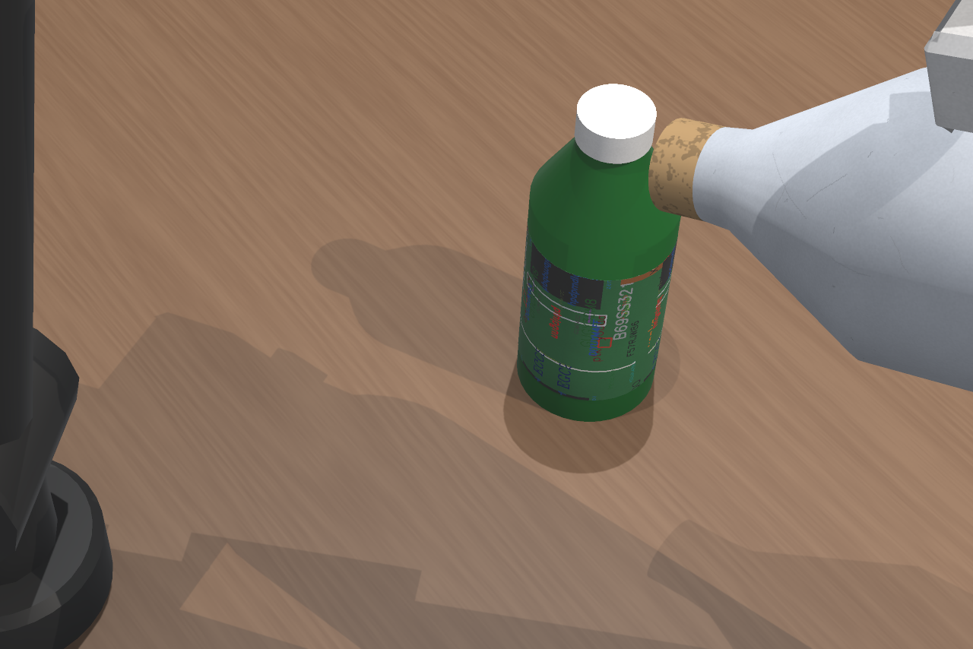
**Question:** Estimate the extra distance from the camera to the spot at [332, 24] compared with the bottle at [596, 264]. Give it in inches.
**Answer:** 9.4

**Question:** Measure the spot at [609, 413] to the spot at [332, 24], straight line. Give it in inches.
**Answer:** 11.3

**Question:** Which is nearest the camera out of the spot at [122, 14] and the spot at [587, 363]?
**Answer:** spot at [587, 363]

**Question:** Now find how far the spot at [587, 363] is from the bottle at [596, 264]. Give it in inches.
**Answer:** 2.4

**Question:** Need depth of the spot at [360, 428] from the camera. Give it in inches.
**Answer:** 30.4

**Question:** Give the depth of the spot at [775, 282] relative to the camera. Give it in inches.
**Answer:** 32.9

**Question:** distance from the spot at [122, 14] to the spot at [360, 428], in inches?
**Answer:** 11.7

